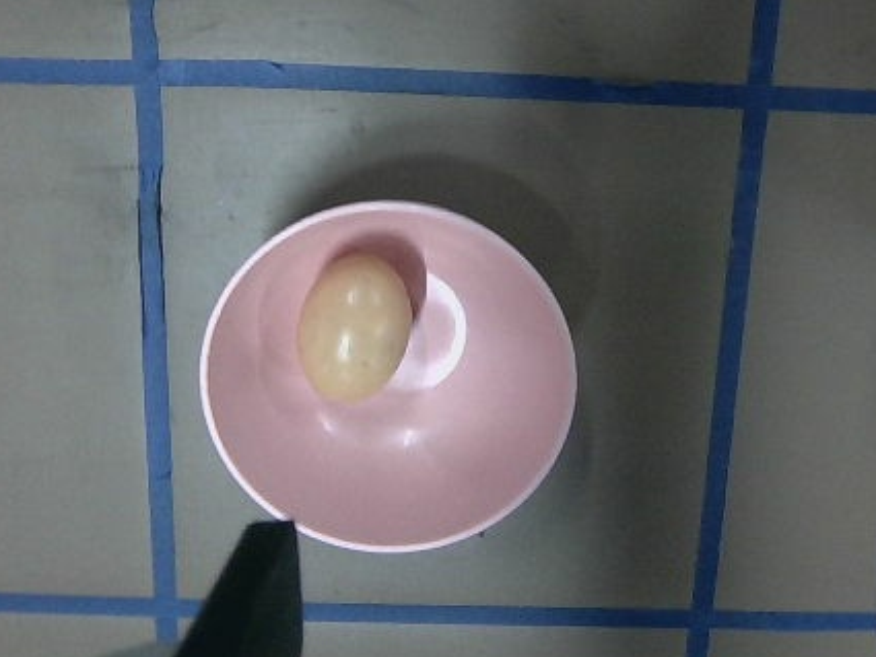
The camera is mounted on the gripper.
The egg at 353,326 lies at roughly 14 inches from the camera.
The Euclidean distance from the gripper fingertips to the bowl at 423,464 is 9 inches.
To line up with the egg at 353,326, the gripper must shift left.
